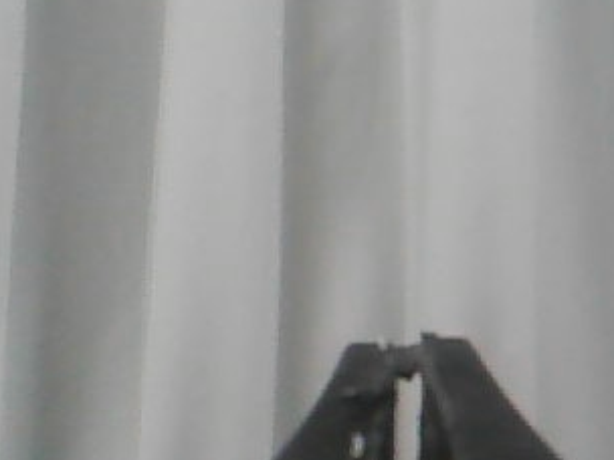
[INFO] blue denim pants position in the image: not in the image
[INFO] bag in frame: no
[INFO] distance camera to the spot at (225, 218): 71 cm
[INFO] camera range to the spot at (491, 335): 71 cm
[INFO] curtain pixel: (160, 95)
